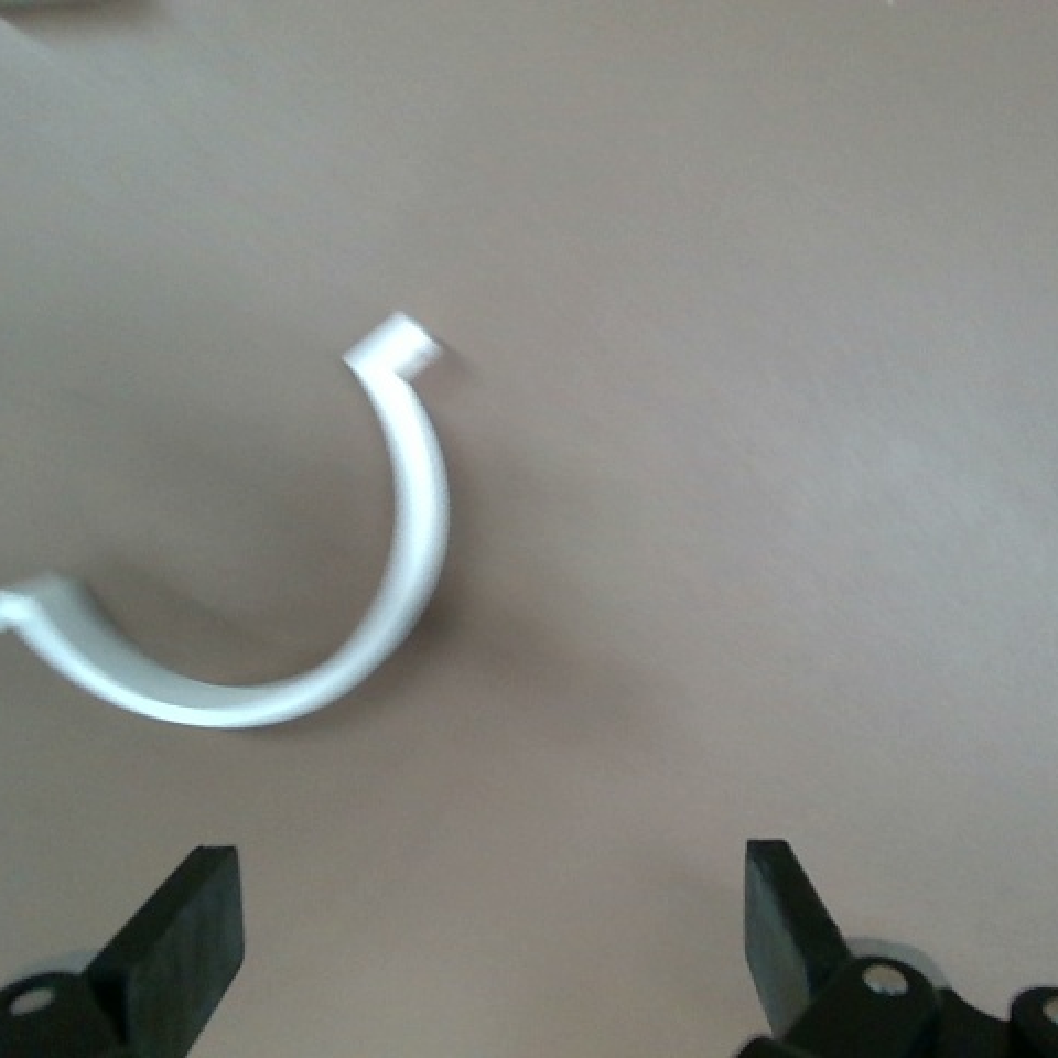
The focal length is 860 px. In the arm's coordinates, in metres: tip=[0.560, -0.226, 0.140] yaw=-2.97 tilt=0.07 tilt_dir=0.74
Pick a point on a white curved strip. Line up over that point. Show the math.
White curved strip: at (47, 611)
Spot straight below the gripper: (547, 656)
Gap right in the image ≈ -0.182 m
Gap up in the image ≈ 0.022 m
Image right, in the arm's axes = (cos(yaw), sin(yaw)) = (cos(-2.97), sin(-2.97)) = (-0.985, -0.171)
Image up, in the arm's axes = (-sin(yaw), cos(yaw)) = (0.171, -0.985)
Move = gap right * image right + gap up * image up = -0.182 * (-0.985, -0.171) + 0.022 * (0.171, -0.985) = (0.183, 0.009) m
New position = tip + move = (0.560, -0.226) + (0.183, 0.009) = (0.743, -0.217) m
Length of the move = sqrt(0.183^2 + 0.009^2) = 0.183 m
Lined up to begin with (within 0.02 m)? 0.183 >= 0.02, so no
